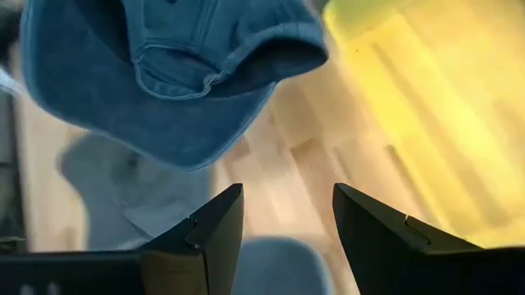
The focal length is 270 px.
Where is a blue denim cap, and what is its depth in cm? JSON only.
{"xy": [157, 72], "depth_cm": 21.8}
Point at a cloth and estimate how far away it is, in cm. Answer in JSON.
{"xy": [141, 195], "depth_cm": 35.8}
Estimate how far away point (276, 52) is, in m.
0.206
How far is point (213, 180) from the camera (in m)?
0.339
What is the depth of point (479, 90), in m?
0.261
